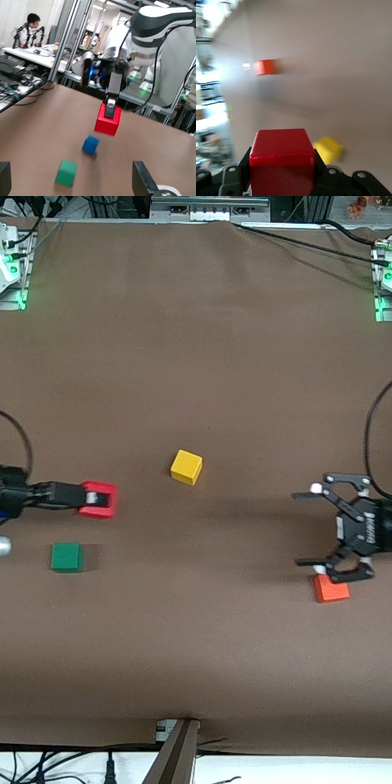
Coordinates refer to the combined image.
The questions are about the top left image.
Looking at the green cube near (65, 172), how wide is it?

5.0cm

What's the camera's distance to the blue cube near (90, 144)?

80.3cm

Camera-to-green cube near (65, 172) range?

58.6cm

